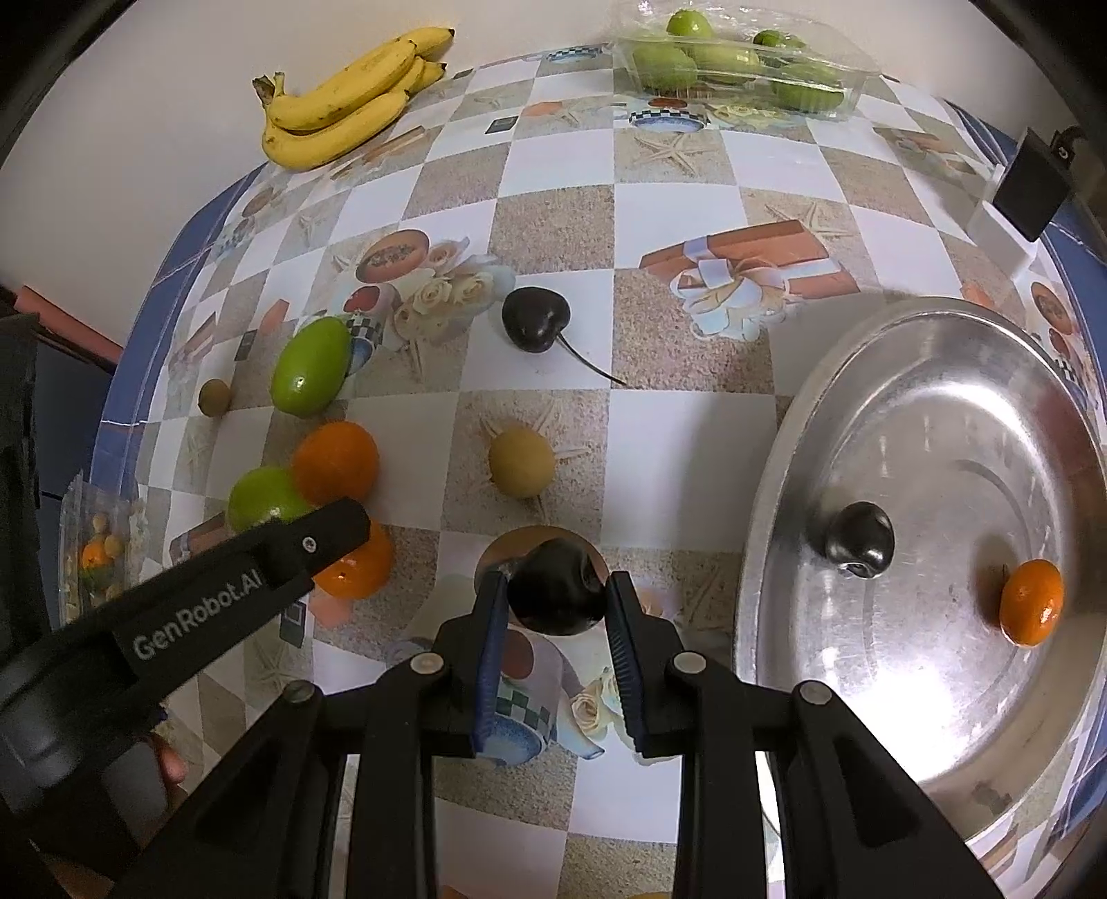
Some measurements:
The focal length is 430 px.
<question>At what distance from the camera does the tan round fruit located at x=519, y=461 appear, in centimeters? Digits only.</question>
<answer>14.8</answer>
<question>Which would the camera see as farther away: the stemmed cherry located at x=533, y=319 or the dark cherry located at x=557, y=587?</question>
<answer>stemmed cherry</answer>
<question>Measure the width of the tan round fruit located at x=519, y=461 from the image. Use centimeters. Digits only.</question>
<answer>2.5</answer>
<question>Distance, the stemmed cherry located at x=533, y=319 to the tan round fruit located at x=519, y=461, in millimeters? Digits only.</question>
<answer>60</answer>
